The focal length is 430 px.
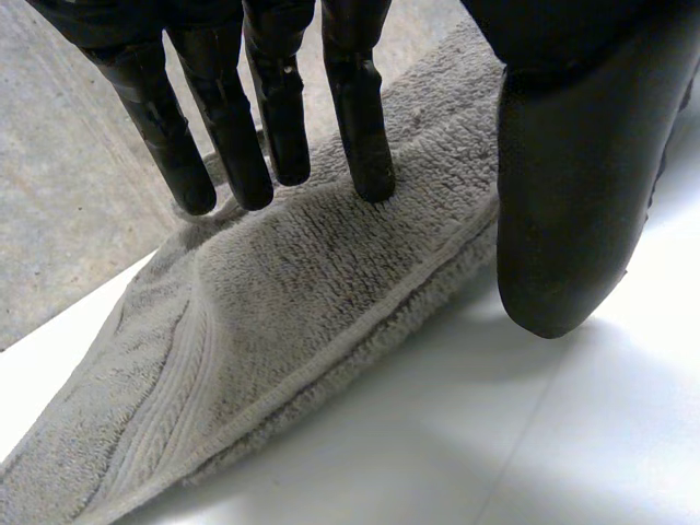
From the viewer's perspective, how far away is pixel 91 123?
0.503 m

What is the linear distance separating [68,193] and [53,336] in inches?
6.65

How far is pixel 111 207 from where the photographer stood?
518 millimetres

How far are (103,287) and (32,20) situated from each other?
0.990 ft

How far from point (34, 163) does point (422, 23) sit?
73.9 cm

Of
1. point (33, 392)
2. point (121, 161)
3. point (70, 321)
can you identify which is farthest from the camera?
point (121, 161)

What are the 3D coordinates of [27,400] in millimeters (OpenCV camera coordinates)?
(-246, 103, 324)

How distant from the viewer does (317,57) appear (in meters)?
0.703

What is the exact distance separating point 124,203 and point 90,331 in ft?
0.645

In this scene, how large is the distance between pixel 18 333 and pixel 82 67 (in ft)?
1.021

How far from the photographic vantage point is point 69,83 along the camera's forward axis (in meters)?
0.488

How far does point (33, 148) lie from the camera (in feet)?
1.538

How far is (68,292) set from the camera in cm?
49.1

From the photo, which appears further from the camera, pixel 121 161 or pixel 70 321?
pixel 121 161

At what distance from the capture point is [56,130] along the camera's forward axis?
1.580ft

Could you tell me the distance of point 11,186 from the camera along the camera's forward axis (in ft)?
1.500

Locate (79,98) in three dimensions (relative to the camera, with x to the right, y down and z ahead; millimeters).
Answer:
(-316, -195, 495)

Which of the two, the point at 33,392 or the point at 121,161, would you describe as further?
the point at 121,161

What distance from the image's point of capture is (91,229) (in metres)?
0.505

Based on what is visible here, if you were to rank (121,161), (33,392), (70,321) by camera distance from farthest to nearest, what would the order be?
1. (121,161)
2. (70,321)
3. (33,392)

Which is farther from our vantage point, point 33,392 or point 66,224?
point 66,224

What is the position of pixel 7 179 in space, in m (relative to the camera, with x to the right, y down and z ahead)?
(-0.368, -0.092, 0.455)

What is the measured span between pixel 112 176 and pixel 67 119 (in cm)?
7.5
